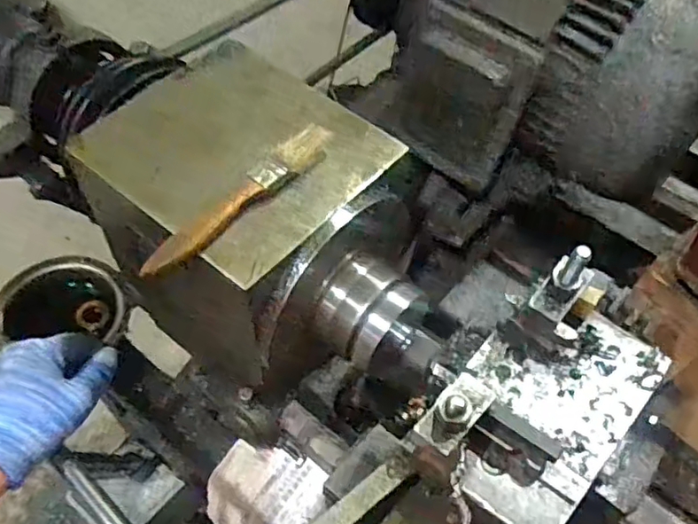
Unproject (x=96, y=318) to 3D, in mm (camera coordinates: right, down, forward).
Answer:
(-274, 63, 668)

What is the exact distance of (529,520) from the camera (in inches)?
15.04

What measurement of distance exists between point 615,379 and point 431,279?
316mm

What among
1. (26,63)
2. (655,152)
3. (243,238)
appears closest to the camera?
(243,238)

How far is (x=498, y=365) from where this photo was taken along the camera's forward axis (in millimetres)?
446

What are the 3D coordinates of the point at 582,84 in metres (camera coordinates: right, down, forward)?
(0.206, -0.153, 0.585)

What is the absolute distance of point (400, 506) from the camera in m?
0.416

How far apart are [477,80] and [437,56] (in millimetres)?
51

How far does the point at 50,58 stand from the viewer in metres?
0.521

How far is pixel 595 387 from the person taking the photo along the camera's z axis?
1.436 ft

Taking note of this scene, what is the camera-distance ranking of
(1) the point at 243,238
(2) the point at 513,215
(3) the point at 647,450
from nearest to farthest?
(1) the point at 243,238, (3) the point at 647,450, (2) the point at 513,215

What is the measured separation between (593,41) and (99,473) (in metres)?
0.627

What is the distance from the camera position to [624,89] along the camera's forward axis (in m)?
0.561

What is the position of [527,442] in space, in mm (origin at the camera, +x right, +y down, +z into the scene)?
(114, 116, 390)

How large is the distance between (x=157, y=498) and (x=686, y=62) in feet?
2.075

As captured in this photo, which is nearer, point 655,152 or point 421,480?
point 421,480

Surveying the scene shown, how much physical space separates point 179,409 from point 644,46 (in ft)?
1.789

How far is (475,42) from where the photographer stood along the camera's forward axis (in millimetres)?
583

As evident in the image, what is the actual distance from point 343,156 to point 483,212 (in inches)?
11.27

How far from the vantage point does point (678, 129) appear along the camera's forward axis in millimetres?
566

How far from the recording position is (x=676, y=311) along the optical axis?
0.550 metres

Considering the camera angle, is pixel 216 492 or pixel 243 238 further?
pixel 216 492

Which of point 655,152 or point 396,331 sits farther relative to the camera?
point 655,152
